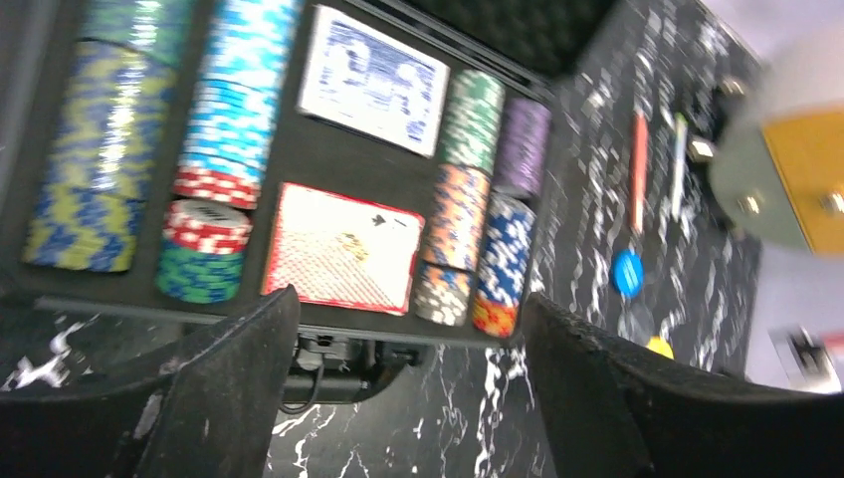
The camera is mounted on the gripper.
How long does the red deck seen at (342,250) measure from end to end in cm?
approximately 9.1 centimetres
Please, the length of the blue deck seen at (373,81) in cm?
approximately 9.4 centimetres
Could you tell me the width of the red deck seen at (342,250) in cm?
approximately 6.5 centimetres
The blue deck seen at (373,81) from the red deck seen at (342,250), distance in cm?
approximately 10.6 centimetres
